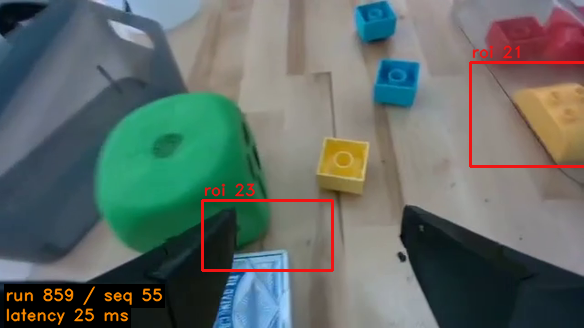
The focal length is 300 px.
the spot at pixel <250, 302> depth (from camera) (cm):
16.3
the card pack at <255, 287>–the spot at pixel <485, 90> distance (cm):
23.5
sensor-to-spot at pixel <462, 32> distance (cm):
28.4
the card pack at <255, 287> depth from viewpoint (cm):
16.7
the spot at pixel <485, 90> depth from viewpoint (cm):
24.2
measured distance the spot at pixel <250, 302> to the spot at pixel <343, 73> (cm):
21.0
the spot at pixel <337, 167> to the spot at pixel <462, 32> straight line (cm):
20.4
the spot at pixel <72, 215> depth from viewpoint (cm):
20.9
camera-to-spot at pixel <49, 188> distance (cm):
18.7
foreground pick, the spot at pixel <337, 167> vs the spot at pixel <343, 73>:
spot at pixel <337, 167>
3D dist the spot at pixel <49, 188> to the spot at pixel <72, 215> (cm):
3.1
